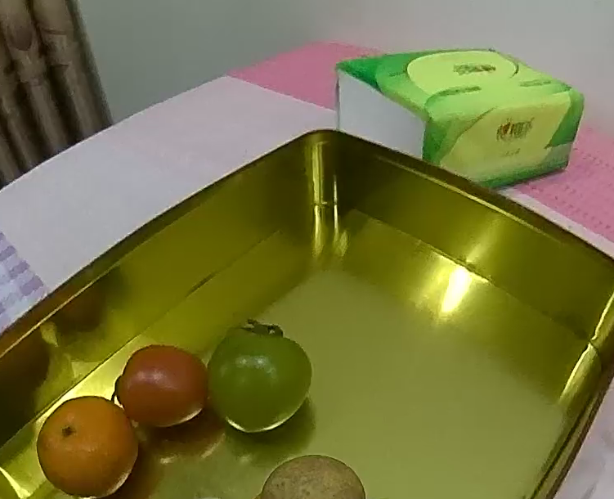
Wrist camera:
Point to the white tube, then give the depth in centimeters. I'd need a view that shows the white tube, and this one doesn't.
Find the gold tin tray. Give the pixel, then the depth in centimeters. [459, 189], 22.2 cm
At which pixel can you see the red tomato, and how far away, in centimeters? [163, 384], 16.9 cm
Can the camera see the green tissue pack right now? Yes
